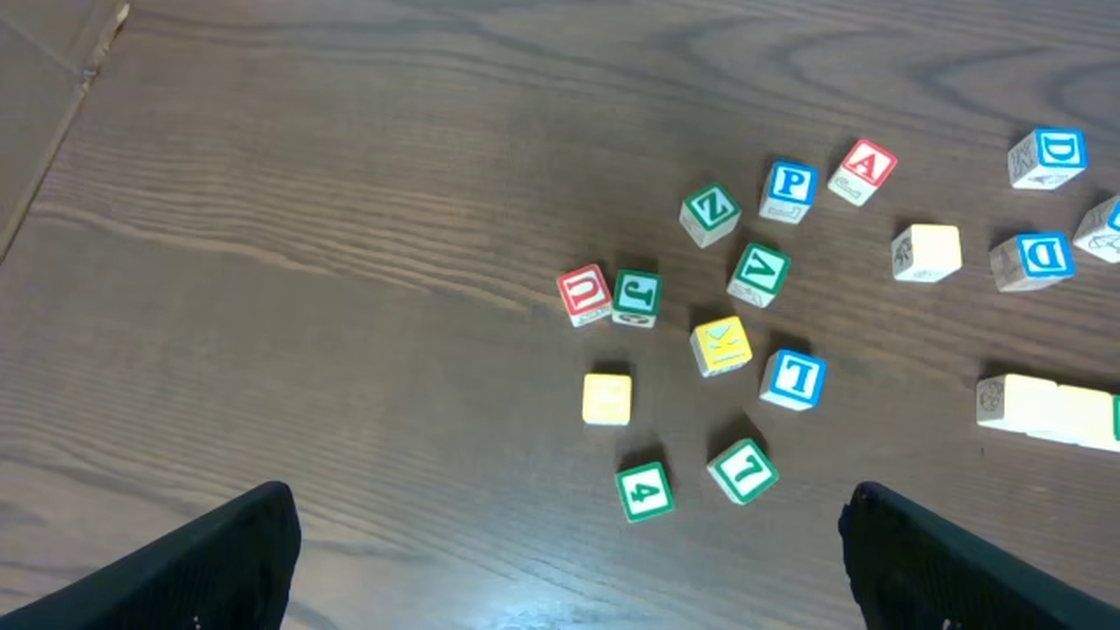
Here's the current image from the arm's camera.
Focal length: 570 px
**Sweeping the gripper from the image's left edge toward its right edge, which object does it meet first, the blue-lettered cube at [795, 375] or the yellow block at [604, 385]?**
the yellow block

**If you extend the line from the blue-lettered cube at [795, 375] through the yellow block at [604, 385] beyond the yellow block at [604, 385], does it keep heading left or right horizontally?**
left

